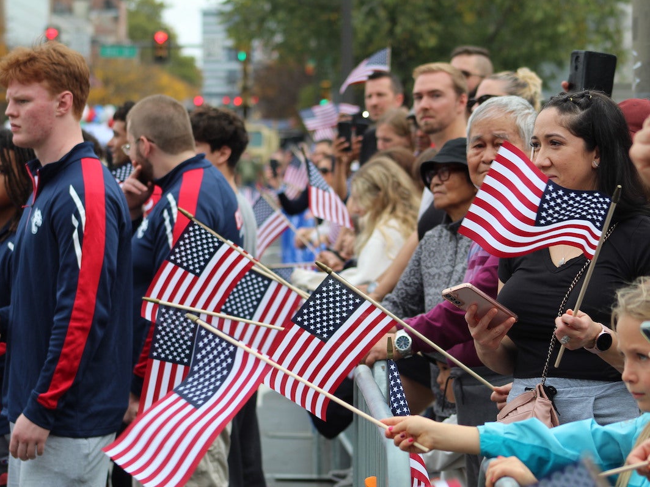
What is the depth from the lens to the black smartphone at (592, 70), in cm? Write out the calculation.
Edges: (569, 69), (614, 76)
Actual size across the line of sight ≈ 21.3 cm
Apparent size = √((614 - 569)² + (76 - 69)²) = 46 px
Focal length ≈ 1040 px
Distance from the camera = focal length × actual size / apparent size = 1040 × 21.3 / 46 = 481.6 cm
